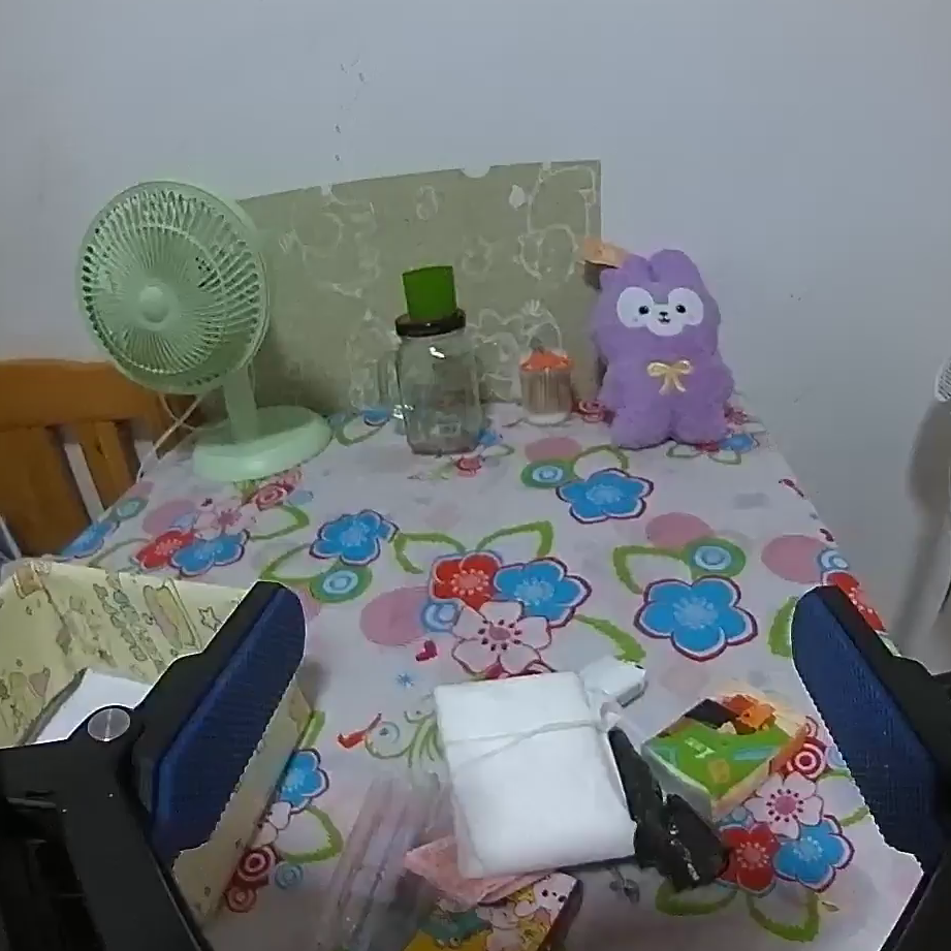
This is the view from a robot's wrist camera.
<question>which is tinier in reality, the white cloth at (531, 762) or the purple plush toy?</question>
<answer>The white cloth</answer>
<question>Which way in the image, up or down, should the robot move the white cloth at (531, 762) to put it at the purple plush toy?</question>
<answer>Up</answer>
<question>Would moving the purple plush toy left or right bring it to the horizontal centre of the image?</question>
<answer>Left</answer>
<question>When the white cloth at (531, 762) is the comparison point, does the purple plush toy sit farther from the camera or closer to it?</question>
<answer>Farther</answer>
